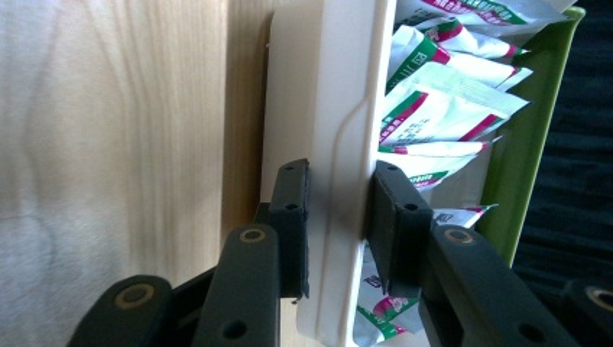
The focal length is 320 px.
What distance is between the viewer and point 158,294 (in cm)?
5.5

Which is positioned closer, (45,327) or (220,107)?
(45,327)

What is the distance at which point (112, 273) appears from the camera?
86mm

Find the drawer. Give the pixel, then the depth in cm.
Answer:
[328, 129], 8.9 cm

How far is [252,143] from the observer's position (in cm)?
13.8

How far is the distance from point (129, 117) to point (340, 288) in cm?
7.7

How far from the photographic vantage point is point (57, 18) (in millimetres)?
64

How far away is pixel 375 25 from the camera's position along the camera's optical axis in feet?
0.27

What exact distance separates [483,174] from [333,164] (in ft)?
0.47

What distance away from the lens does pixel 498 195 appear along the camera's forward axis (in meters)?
0.18

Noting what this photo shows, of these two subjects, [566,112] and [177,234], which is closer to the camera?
[177,234]

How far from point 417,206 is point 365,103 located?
3.1cm

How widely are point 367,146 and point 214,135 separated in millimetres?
61

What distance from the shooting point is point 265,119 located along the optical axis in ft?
0.46

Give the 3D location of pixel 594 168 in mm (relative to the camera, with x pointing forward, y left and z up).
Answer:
(1963, -1818, 30)

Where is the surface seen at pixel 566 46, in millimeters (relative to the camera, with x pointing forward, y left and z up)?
(144, -120, 58)

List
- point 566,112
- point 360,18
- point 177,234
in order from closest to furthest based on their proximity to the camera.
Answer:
point 360,18 < point 177,234 < point 566,112

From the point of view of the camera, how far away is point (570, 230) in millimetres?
2034
